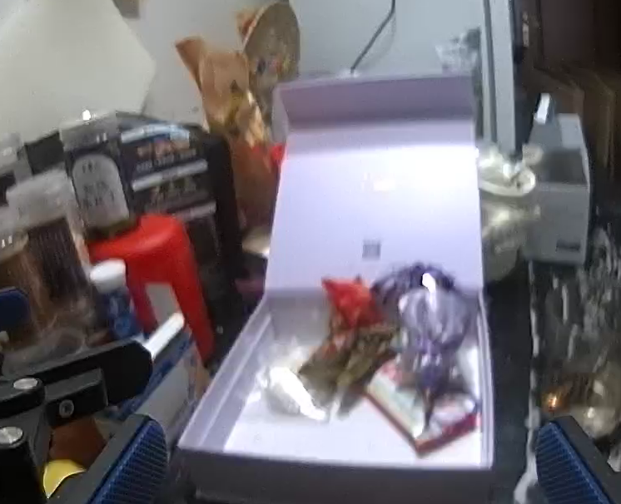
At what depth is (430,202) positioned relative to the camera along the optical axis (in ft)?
1.735

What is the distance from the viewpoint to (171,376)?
1.418 ft

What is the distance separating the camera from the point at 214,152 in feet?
1.861

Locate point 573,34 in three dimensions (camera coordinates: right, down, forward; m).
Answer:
(1.967, -1.698, 3.300)

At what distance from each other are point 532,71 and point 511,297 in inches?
50.23

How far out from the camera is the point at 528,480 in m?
0.333

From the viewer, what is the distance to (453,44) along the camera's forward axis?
741 mm

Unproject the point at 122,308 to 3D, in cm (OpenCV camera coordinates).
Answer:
(-17.0, 4.9, 44.0)

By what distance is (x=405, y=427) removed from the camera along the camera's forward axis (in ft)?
1.292

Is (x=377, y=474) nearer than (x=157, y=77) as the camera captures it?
Yes

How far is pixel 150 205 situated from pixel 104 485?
1.632 ft

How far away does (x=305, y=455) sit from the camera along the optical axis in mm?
395

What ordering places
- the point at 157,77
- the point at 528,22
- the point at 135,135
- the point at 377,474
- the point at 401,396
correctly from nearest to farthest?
the point at 377,474
the point at 401,396
the point at 135,135
the point at 157,77
the point at 528,22

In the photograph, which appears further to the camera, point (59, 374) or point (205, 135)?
point (205, 135)

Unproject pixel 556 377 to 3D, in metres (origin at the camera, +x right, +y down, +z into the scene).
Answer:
(0.186, 0.095, 0.350)

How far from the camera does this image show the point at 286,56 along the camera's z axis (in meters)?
0.911

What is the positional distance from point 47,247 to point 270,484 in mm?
265

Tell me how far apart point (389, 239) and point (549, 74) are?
118.3cm

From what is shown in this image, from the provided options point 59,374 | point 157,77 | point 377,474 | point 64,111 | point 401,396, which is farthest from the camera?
point 157,77

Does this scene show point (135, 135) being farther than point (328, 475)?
Yes

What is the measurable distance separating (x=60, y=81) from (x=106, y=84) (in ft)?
0.280

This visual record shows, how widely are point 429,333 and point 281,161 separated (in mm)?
304

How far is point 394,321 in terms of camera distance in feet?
1.612
